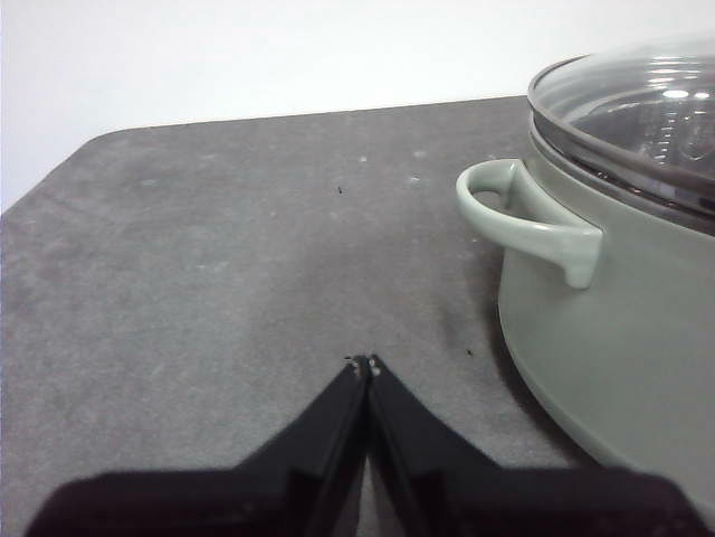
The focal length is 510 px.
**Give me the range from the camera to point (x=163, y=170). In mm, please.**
600 millimetres

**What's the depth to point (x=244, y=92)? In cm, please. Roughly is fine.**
73 centimetres

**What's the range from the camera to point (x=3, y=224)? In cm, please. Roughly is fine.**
51 centimetres

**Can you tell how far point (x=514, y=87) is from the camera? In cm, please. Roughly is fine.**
76 centimetres

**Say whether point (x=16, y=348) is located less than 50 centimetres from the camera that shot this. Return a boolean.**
True

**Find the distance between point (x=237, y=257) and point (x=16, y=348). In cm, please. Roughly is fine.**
16 centimetres

